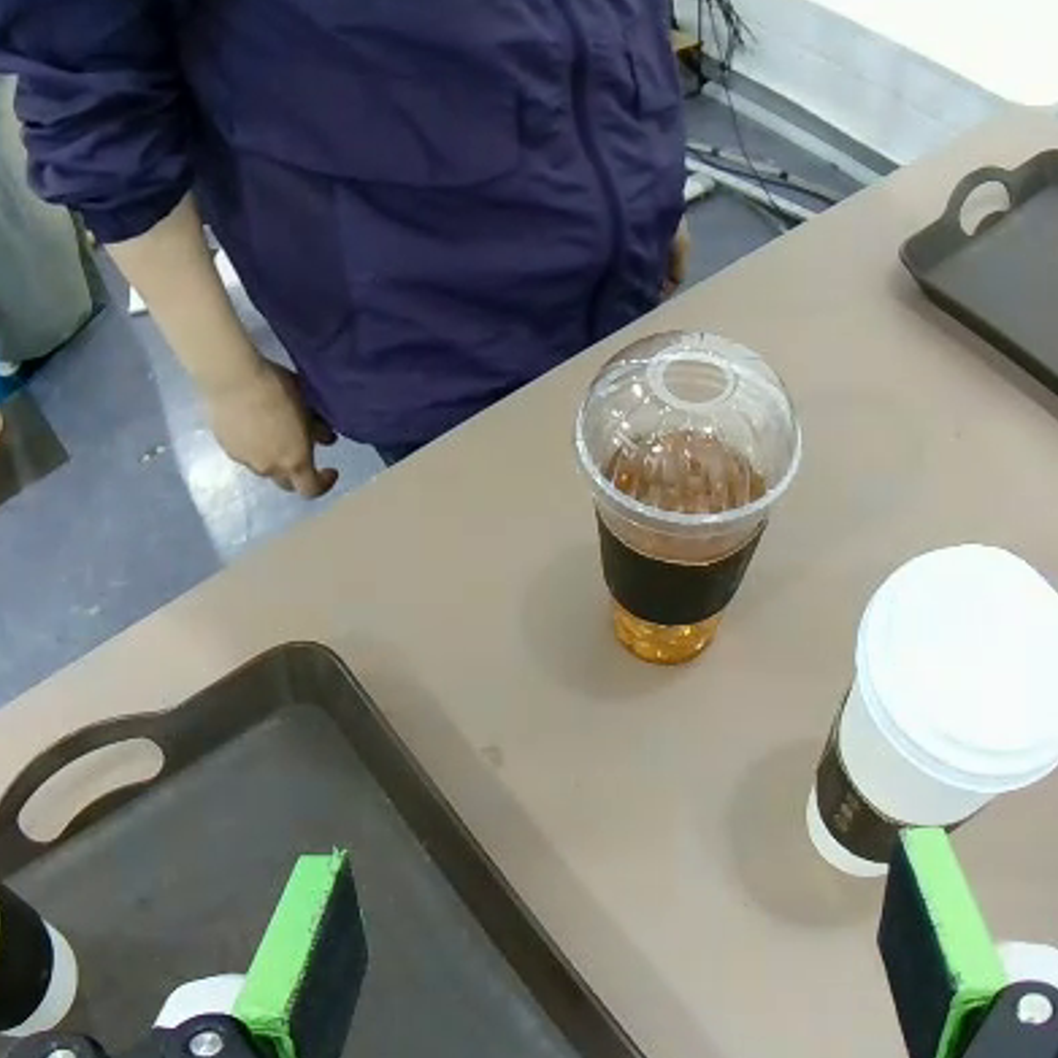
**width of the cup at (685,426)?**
3.3 inches

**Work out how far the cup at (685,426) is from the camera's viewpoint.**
14.5 inches

